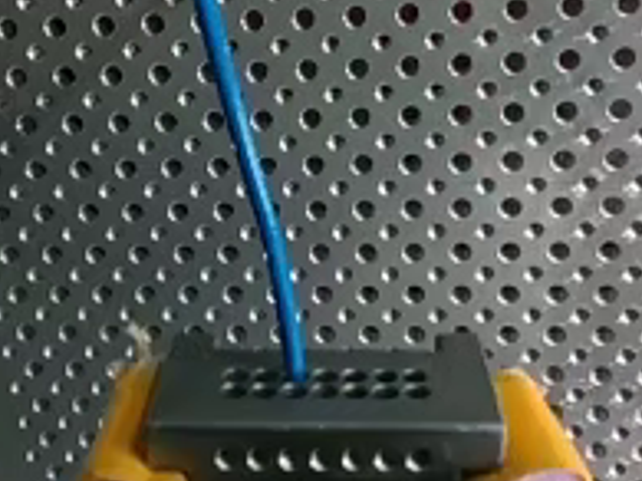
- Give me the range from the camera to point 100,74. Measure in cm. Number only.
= 40.2
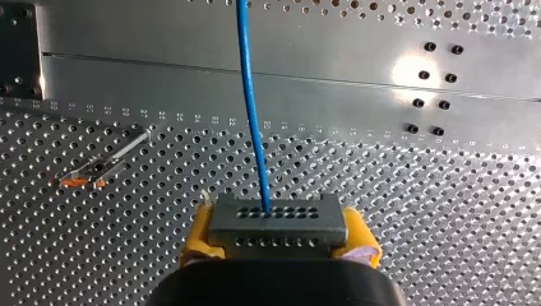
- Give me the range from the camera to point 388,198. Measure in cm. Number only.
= 47.0
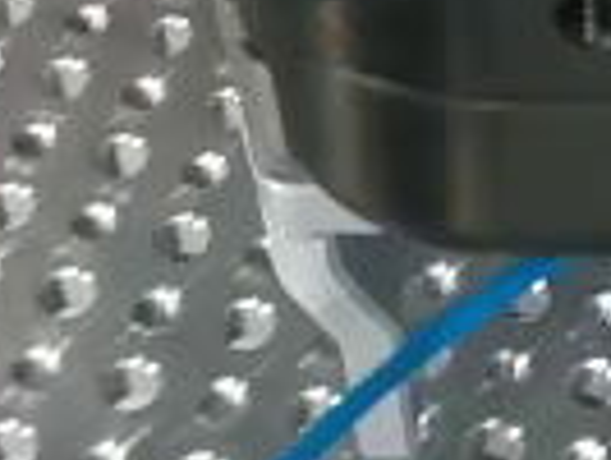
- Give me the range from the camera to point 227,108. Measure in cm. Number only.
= 25.3
